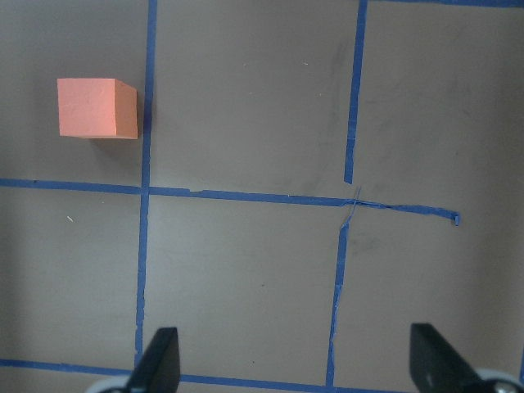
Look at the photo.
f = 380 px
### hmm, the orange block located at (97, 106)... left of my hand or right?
left

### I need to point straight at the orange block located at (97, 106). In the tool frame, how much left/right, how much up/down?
18.6 centimetres left, then 12.7 centimetres up

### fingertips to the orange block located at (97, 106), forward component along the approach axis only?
24.3 centimetres

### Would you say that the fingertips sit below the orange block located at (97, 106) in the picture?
yes

